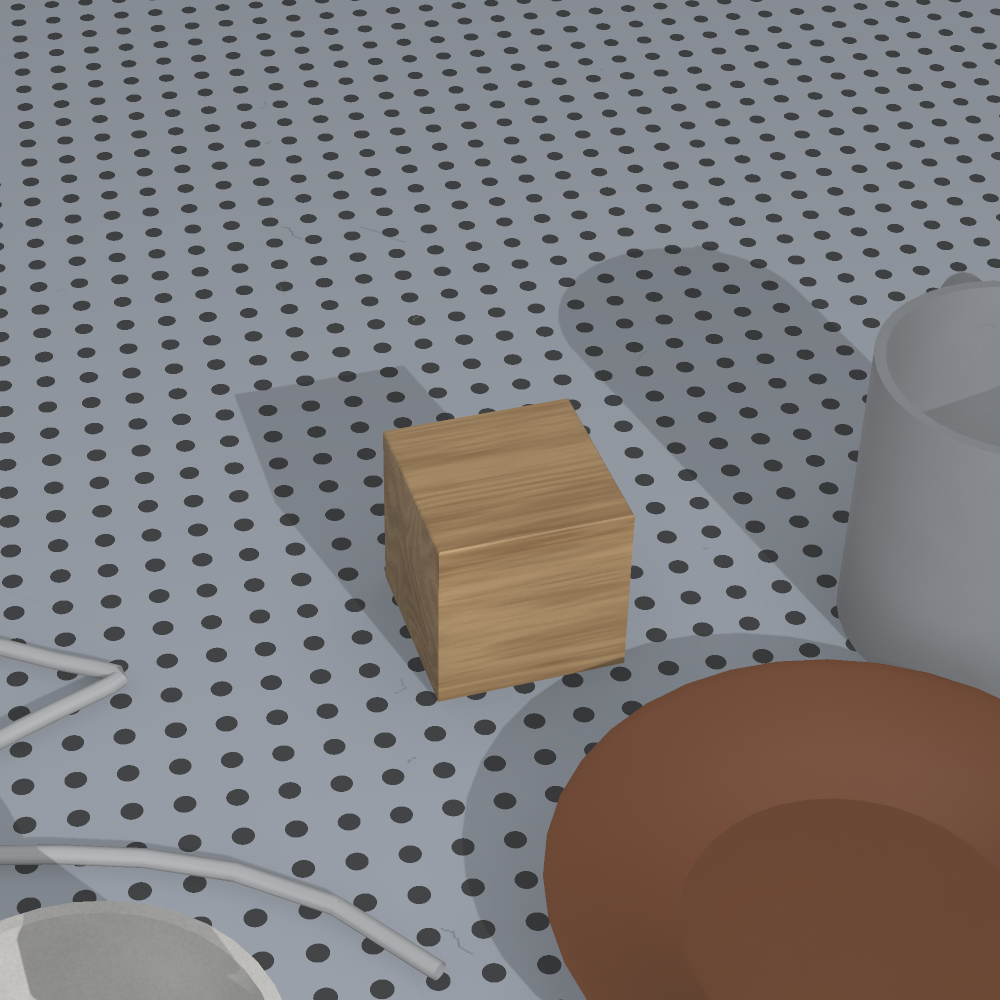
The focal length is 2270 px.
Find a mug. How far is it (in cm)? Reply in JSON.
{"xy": [930, 491], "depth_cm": 57.0}
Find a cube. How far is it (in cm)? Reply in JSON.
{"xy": [506, 548], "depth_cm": 57.7}
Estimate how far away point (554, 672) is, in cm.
61.0
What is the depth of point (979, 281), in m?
0.63
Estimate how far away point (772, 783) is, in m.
0.57
